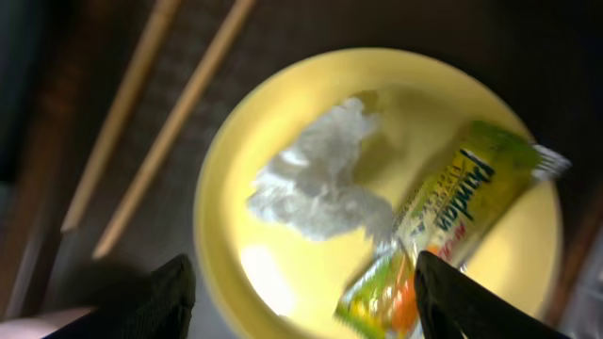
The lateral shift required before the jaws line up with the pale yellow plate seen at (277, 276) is 14 mm to the left.
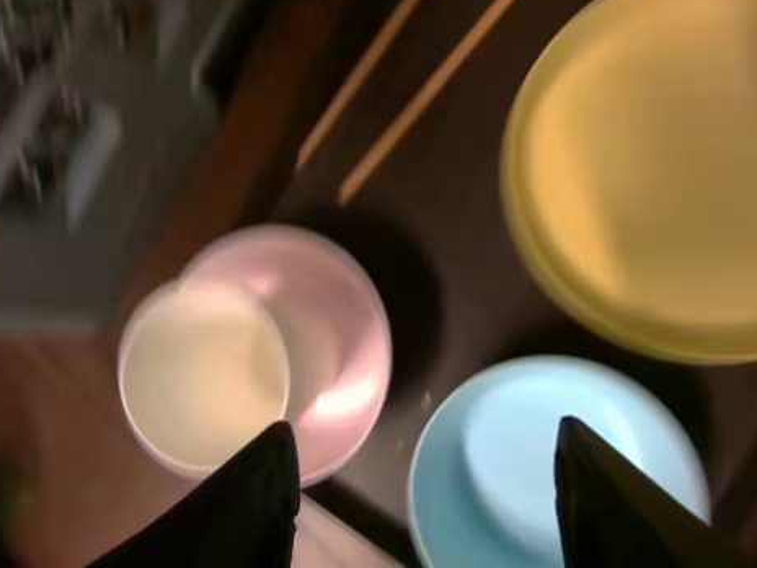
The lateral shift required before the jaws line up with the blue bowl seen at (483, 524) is 33 mm to the right.
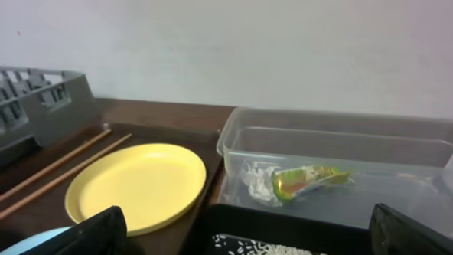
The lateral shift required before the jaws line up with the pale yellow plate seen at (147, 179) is 145 mm to the left.
